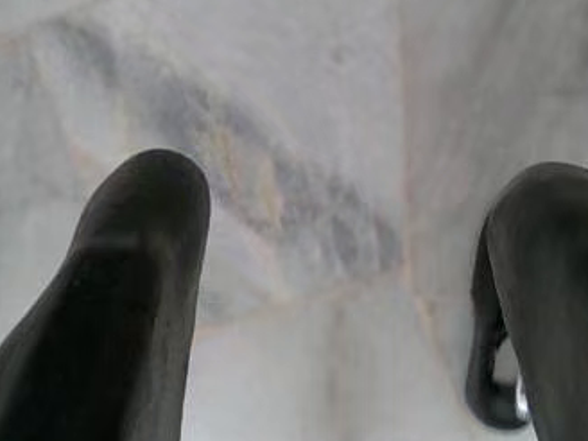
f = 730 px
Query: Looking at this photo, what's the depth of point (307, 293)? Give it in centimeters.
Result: Point (307, 293) sits about 64.0 centimeters away.
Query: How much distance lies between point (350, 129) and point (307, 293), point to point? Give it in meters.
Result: Roughly 0.147 meters.
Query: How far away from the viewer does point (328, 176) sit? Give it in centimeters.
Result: Close to 63.6 centimeters.
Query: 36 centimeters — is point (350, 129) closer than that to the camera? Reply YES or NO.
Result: NO
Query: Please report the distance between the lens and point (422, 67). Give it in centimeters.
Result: Point (422, 67) sits about 62.3 centimeters away.
